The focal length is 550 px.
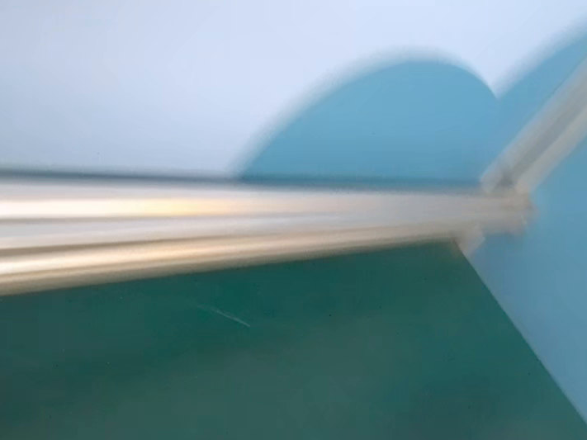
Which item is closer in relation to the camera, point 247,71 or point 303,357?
point 247,71

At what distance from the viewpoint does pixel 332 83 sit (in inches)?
15.31

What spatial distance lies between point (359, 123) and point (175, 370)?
21.2 centimetres

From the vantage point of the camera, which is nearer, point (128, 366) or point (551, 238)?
point (128, 366)

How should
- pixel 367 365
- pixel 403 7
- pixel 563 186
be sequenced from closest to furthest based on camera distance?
1. pixel 403 7
2. pixel 367 365
3. pixel 563 186

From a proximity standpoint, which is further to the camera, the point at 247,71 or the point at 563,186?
the point at 563,186

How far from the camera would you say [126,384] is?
33.4 centimetres

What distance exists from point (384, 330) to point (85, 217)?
281mm

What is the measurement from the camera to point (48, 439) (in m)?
0.295

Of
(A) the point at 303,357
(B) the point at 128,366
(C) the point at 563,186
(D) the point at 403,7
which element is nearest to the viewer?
(B) the point at 128,366

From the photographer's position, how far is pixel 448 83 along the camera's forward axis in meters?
0.466

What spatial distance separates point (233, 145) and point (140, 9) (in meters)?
0.110

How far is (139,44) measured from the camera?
0.977 ft

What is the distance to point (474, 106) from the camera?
20.52 inches

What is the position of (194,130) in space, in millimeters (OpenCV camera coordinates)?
(-50, -43, 358)

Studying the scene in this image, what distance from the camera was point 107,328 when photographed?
354 millimetres

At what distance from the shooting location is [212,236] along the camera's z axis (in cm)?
32.9

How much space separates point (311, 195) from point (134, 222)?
0.423 ft

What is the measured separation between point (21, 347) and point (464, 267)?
48.5 centimetres

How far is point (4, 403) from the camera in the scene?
29.9cm

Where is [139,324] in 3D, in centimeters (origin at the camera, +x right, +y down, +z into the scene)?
(-8.8, 6.2, 36.8)

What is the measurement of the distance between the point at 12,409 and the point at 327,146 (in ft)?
0.828

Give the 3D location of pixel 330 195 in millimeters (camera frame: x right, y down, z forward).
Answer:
(28, -14, 404)
